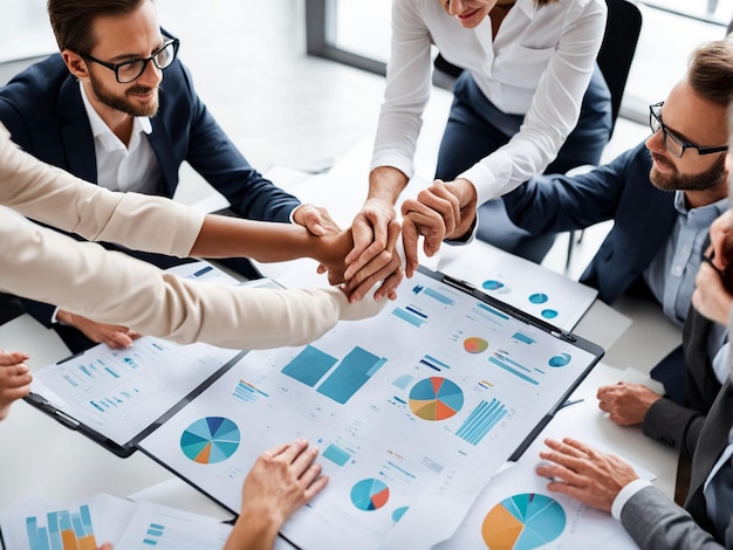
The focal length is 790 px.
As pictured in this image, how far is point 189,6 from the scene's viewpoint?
429cm

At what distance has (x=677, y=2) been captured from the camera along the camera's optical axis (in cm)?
382

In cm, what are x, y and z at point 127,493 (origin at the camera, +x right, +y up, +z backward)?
(-40, -36, -131)

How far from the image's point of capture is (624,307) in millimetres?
1790

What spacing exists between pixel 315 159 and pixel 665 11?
1.93 m

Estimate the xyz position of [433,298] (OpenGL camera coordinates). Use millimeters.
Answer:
(136, -48, -1597)

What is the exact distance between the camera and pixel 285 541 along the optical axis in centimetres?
123

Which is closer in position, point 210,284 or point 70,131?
point 210,284

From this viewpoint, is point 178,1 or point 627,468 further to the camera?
point 178,1

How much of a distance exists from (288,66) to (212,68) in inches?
14.7

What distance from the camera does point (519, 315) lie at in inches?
61.0

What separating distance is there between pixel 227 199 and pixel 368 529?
109 cm

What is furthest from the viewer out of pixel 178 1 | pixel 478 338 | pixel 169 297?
pixel 178 1

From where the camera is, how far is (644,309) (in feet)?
5.86

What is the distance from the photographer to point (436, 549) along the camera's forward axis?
122 cm

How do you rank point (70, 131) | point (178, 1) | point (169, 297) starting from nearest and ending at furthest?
point (169, 297) → point (70, 131) → point (178, 1)

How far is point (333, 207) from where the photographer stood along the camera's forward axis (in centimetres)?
201

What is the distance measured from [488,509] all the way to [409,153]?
106 centimetres

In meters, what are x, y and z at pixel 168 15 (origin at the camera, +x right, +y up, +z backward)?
(-1.05, 1.37, -4.19)

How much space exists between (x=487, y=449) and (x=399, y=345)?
0.28 m

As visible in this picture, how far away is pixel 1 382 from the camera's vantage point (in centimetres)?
129

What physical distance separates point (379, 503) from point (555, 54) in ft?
3.95

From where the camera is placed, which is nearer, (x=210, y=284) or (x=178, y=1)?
(x=210, y=284)
